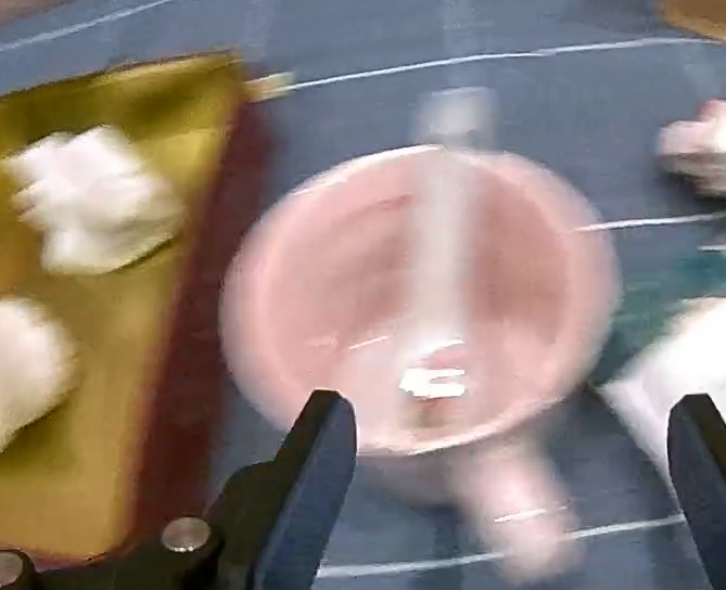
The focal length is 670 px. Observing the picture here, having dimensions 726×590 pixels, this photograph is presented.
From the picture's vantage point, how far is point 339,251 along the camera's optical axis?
20.9 centimetres

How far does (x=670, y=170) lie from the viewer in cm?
27.1

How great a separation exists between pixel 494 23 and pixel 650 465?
0.262 meters

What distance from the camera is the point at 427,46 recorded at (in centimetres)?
35.1

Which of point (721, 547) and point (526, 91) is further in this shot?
point (526, 91)

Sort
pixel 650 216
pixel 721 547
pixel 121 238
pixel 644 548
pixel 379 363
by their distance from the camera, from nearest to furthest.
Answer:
pixel 721 547 → pixel 644 548 → pixel 379 363 → pixel 650 216 → pixel 121 238

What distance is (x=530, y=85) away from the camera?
318 mm

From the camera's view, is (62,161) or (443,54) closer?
(62,161)

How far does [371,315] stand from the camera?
22.3 cm

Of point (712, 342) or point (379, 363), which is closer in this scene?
point (712, 342)

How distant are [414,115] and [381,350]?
14.5 cm

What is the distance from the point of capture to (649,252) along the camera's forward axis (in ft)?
0.818

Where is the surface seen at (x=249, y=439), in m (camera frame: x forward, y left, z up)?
(0.243, 0.044, -0.054)

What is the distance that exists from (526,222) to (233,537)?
5.37 inches

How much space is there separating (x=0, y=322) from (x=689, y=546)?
0.885 feet

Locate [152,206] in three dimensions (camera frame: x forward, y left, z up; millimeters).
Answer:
(293, 97, 38)

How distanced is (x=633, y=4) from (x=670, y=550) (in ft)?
1.012

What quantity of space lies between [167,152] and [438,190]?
19.5 cm

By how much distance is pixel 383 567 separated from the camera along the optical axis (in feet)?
0.678

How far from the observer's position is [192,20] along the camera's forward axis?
1.363 feet

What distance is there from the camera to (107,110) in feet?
1.097

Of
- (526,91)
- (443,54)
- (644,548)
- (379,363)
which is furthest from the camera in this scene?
(443,54)

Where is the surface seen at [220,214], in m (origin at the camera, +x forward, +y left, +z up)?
(0.261, 0.057, 0.031)
